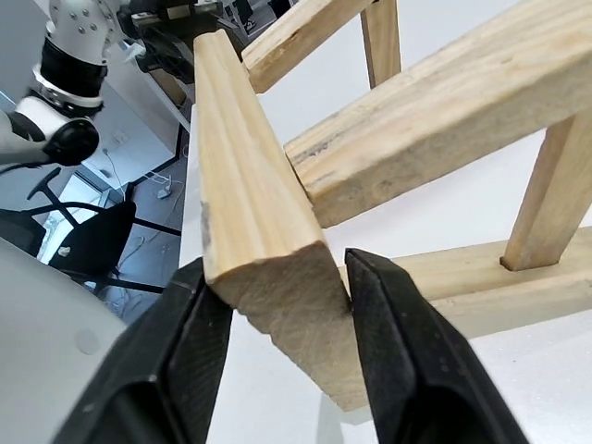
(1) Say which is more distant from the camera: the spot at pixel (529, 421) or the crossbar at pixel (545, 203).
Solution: The spot at pixel (529, 421) is further away.
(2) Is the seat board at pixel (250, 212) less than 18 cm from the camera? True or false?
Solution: true
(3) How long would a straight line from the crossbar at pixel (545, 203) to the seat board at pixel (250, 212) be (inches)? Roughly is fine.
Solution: Around 5 in.
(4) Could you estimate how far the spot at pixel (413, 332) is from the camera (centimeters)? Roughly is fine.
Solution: It's 6 cm away.
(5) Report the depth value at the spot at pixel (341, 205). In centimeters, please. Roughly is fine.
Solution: It's roughly 8 cm from the lens.
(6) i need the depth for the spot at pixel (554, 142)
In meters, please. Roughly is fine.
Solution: It's about 0.10 m away.
